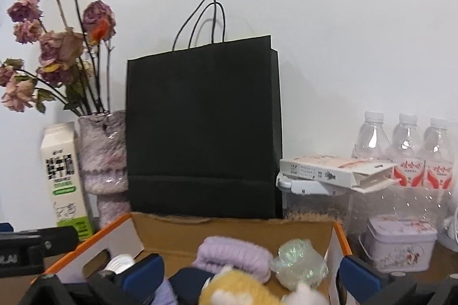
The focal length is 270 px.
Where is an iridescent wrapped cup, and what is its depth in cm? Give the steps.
Position in the image: (301, 263)
Edge pixels: (279, 282), (317, 251)
Span in pixels = √((317 − 279)² + (282 − 251)²) = 49 px
Actual span ≈ 6.0 cm
Distance from the camera = focal length × actual span ÷ span in pixels = 270 × 6.0 ÷ 49 = 33.1 cm
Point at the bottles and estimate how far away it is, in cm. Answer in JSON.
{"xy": [404, 145], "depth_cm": 41.2}
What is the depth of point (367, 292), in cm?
10.1
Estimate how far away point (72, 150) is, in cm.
42.3
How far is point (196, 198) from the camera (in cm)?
41.4
